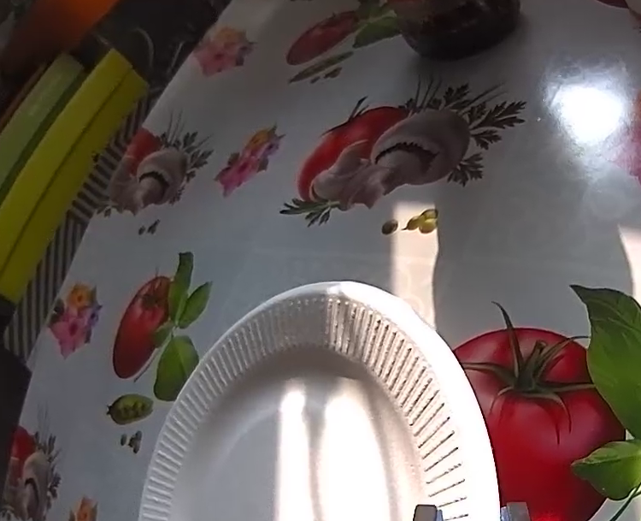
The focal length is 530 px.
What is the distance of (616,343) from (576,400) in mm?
21

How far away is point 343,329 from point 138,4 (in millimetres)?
566

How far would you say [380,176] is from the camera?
238 millimetres

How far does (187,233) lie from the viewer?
33.8 cm

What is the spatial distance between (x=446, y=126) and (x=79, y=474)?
0.29m

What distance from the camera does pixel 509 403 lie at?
140 millimetres

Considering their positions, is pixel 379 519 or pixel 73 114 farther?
pixel 73 114

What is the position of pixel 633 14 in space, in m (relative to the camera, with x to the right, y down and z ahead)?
(0.139, -0.131, 0.206)

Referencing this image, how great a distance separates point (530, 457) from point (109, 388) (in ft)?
0.88

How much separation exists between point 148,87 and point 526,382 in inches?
21.81

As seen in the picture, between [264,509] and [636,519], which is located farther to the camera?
[264,509]

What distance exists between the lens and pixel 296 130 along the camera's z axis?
321 millimetres

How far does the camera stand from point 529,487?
12.2cm

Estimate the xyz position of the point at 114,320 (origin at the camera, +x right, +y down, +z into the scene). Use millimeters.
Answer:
(-148, 34, 353)

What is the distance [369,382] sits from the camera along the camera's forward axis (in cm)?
15.6

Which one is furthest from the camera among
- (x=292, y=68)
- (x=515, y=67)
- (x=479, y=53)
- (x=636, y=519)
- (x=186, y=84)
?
(x=186, y=84)

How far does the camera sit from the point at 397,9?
0.25 metres

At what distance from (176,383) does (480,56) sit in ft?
0.74

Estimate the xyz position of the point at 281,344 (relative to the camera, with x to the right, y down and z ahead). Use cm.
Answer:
(-1.4, 3.0, 18.9)

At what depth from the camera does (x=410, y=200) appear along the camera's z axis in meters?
0.22

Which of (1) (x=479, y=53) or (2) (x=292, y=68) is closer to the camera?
(1) (x=479, y=53)

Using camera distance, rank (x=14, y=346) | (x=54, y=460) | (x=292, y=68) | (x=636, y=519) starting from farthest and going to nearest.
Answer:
(x=14, y=346), (x=292, y=68), (x=54, y=460), (x=636, y=519)

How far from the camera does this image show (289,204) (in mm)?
274
